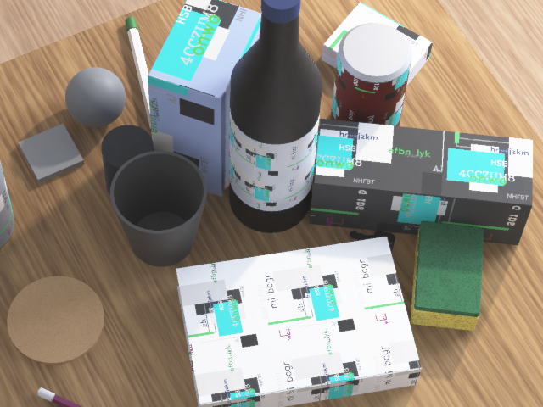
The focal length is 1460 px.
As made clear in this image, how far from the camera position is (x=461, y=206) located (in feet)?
4.24

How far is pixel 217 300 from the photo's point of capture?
4.150 feet

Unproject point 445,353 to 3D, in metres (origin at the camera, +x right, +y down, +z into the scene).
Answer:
(0.153, 0.132, 1.284)

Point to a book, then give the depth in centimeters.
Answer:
(297, 326), 125.4 centimeters

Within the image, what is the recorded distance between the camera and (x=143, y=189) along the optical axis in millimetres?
1313

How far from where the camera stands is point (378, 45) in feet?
4.27

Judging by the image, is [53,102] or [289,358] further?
[53,102]

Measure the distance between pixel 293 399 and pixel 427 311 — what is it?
0.464 ft

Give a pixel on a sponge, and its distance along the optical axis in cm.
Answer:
[447, 275], 128.4 cm

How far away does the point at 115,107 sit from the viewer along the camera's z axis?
136.1 cm

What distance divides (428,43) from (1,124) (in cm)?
41.9

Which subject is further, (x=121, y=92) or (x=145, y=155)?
(x=121, y=92)

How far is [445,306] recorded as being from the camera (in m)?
1.27

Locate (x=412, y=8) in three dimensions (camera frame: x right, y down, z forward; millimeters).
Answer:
(143, -197, 1478)

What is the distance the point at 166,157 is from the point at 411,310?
25.6cm

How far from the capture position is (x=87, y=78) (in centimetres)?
135.4

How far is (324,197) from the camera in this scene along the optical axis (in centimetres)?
130.2

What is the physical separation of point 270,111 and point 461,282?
245 millimetres
